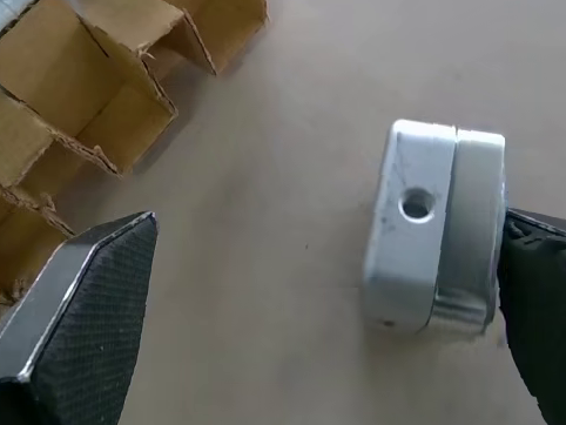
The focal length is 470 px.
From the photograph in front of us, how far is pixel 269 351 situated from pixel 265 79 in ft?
0.273

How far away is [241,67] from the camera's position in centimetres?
15.0

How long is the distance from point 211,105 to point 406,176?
0.245 feet

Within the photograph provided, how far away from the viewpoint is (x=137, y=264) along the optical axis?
0.293 feet

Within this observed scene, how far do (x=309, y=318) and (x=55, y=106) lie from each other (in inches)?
3.43

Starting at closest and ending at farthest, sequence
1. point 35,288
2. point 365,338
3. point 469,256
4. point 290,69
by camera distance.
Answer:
point 35,288
point 469,256
point 365,338
point 290,69

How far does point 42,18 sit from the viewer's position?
0.109 m

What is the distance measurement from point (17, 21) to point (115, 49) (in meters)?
0.023

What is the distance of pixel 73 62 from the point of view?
119mm

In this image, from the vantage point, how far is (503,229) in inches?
3.59

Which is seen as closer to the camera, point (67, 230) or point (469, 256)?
point (469, 256)

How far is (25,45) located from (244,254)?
0.246ft

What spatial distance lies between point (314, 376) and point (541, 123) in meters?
0.089

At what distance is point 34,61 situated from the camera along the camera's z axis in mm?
112

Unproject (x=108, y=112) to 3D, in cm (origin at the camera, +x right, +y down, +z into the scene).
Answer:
(-5.1, -2.9, 13.3)

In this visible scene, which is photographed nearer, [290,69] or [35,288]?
[35,288]

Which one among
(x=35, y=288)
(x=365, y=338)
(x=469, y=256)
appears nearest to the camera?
(x=35, y=288)

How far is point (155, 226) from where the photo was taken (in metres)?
0.101

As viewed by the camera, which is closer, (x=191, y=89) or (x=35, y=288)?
(x=35, y=288)

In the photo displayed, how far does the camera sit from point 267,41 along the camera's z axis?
0.152 meters

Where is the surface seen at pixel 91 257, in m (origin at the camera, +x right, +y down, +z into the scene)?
(-0.030, 0.007, 0.071)

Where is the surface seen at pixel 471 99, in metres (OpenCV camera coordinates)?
(0.054, -0.032, 0.131)

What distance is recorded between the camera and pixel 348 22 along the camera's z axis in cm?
15.0
